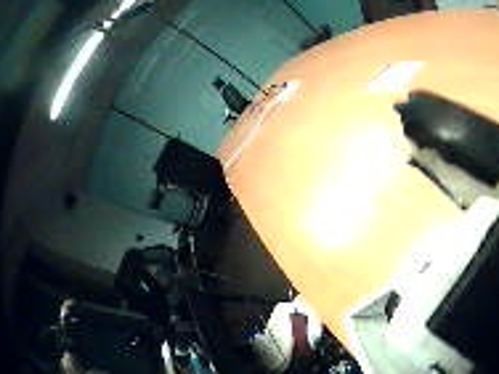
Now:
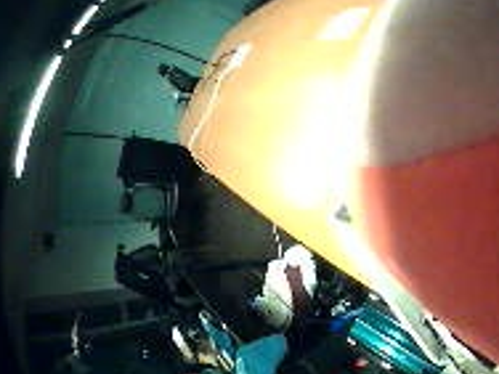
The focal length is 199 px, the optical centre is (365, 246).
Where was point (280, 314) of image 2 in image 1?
[276, 357]
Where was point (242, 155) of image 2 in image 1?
[271, 194]
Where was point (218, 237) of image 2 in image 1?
[235, 259]
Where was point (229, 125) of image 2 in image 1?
[265, 160]
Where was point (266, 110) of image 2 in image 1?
[304, 154]
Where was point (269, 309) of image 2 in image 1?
[266, 349]
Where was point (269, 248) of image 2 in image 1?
[280, 290]
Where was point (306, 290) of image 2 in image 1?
[308, 341]
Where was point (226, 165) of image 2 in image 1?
[254, 202]
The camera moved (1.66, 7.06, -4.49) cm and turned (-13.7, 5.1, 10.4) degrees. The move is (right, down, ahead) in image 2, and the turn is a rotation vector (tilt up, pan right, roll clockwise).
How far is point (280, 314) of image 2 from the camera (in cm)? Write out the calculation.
In image 1: (276, 357)
Lens distortion: too large to triangulate
Estimated depth ≈ 110.0 cm
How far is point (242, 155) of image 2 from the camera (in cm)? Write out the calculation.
In image 1: (271, 194)
Lens distortion: too large to triangulate
Estimated depth ≈ 62.6 cm
